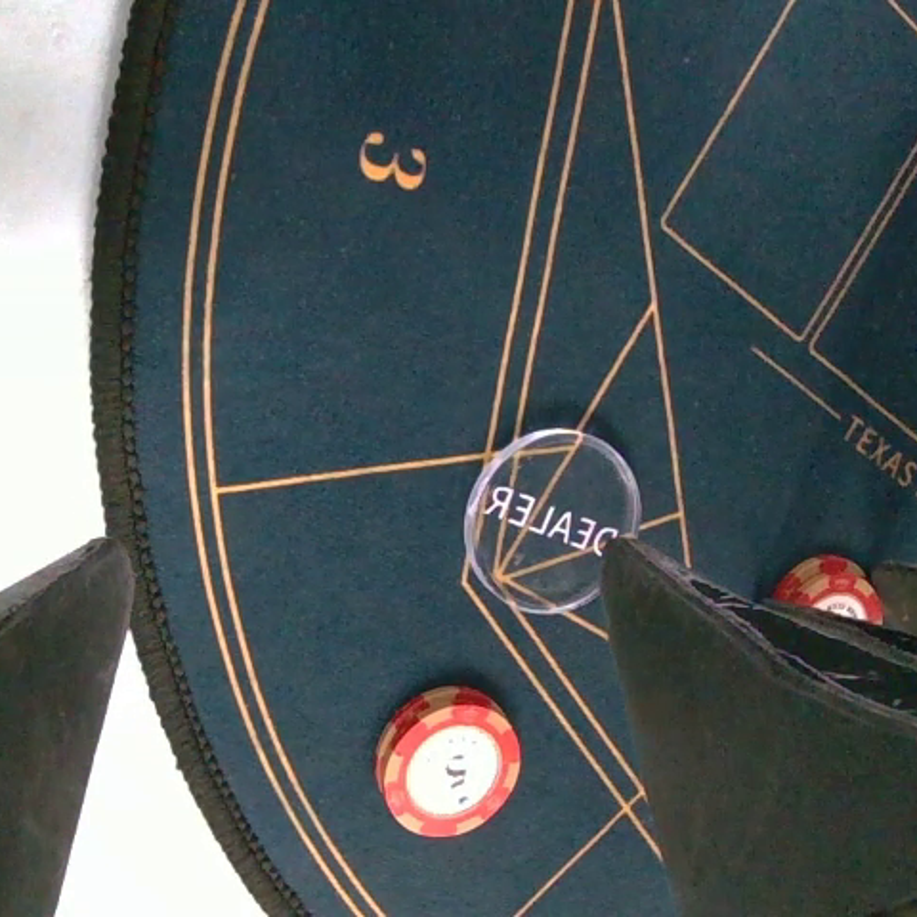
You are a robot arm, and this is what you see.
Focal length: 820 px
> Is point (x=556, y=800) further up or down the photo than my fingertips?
Down.
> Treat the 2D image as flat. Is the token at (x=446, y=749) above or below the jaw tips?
Below.
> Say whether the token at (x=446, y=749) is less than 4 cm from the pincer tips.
No.
